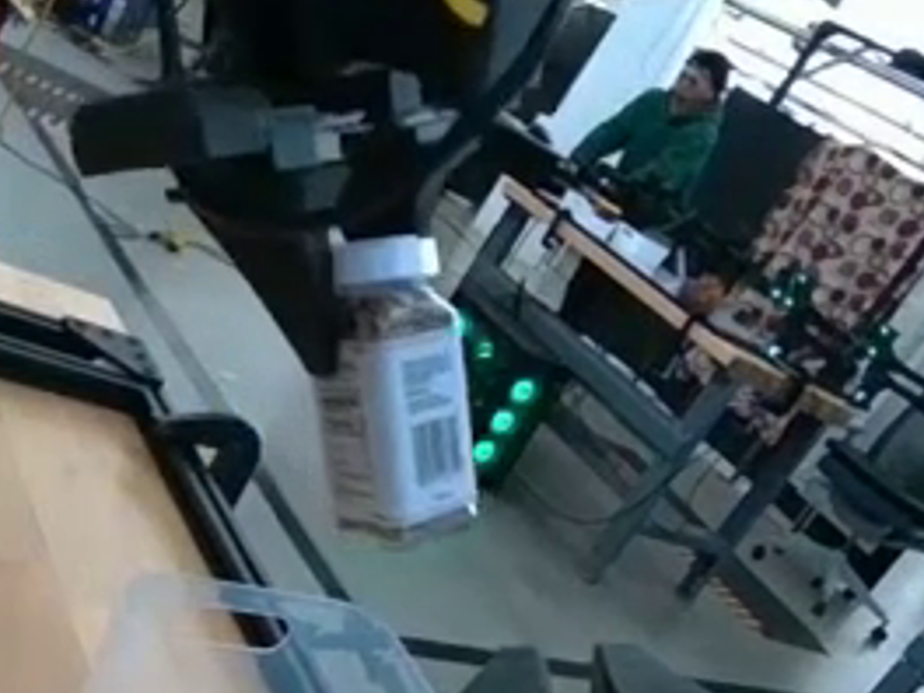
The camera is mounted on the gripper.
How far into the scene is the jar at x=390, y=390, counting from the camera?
39.6 cm
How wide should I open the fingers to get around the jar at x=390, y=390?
5.3 cm
